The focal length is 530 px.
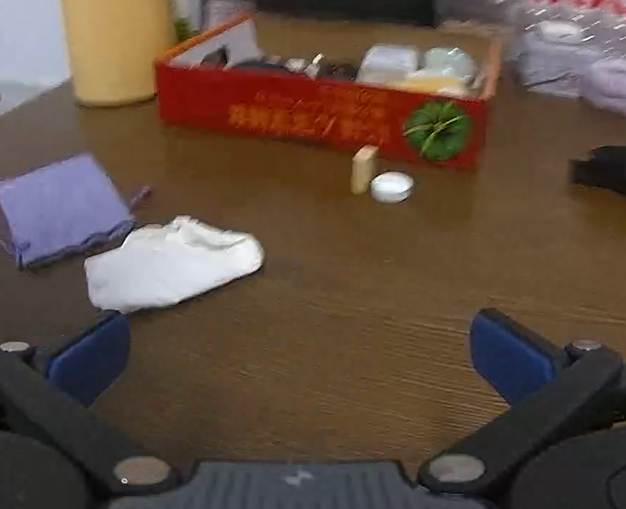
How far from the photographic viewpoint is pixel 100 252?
14.35 inches

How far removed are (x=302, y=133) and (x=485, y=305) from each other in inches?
9.73

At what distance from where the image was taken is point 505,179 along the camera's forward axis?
0.446m

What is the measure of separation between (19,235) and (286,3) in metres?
0.524

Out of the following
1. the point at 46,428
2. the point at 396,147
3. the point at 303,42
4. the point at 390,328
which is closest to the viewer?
the point at 46,428

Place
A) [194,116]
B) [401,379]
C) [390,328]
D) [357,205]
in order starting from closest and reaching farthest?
[401,379] → [390,328] → [357,205] → [194,116]

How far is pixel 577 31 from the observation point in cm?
59.2

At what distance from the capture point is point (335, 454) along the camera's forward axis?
0.244m

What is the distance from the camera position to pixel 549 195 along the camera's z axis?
42.6 cm

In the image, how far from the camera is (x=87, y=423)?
6.7 centimetres

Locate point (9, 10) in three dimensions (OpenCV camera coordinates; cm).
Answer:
(-72.7, -55.9, 103.3)

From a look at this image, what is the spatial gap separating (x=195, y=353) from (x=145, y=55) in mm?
414

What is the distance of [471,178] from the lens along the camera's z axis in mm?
446

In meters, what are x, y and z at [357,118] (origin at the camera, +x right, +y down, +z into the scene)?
(0.039, -0.118, 0.458)

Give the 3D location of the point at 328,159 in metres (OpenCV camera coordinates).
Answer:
(0.014, -0.084, 0.475)

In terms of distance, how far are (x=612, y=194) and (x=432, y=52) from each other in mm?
261

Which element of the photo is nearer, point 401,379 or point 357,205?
point 401,379

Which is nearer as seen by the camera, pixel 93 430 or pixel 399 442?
pixel 93 430

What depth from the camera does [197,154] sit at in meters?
0.485

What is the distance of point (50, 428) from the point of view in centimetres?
6.4

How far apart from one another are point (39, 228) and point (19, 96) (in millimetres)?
1024

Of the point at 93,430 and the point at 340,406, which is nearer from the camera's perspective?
the point at 93,430

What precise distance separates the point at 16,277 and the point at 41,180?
13.0cm
